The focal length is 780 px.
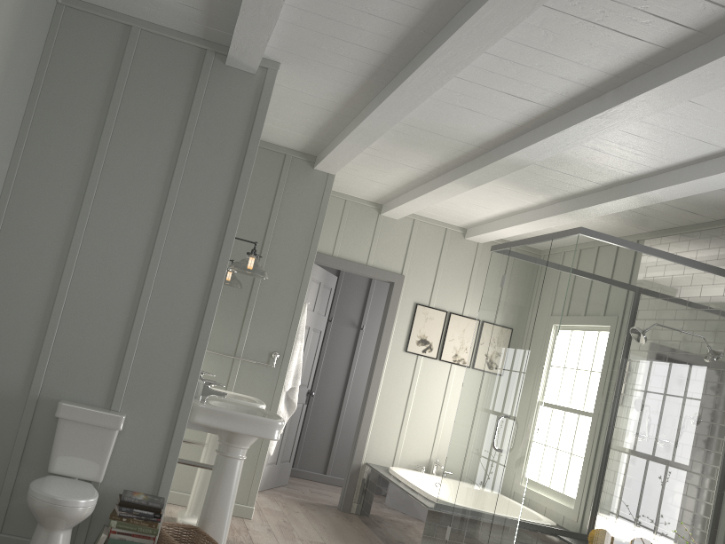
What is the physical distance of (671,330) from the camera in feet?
15.3

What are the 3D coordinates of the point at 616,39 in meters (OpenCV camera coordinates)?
(1.00, -0.92, 3.14)

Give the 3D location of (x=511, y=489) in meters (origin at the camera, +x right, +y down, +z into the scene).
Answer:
(0.85, 1.24, 4.52)

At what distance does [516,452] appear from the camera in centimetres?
458

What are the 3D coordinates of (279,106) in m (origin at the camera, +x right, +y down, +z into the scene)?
(-0.53, -1.06, 5.01)

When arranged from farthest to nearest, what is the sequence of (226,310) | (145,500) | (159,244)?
1. (226,310)
2. (159,244)
3. (145,500)

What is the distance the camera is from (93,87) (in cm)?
399

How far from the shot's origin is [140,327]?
157 inches

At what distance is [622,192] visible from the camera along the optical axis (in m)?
4.97

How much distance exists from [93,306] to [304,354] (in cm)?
361

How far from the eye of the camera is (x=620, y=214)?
570cm

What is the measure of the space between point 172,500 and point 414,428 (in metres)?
2.45

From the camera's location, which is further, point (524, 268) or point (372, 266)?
point (372, 266)

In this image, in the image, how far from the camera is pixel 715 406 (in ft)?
15.4

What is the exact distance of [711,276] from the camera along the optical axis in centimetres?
474

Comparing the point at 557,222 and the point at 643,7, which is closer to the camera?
the point at 643,7

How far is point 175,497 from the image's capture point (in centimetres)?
566

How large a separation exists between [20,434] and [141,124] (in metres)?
1.68

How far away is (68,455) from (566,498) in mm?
2675

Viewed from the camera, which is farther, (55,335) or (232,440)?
(232,440)

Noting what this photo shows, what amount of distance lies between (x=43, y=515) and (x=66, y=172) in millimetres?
1672

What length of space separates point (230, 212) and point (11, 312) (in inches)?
47.5

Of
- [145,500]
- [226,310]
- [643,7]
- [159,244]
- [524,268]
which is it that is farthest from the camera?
[226,310]
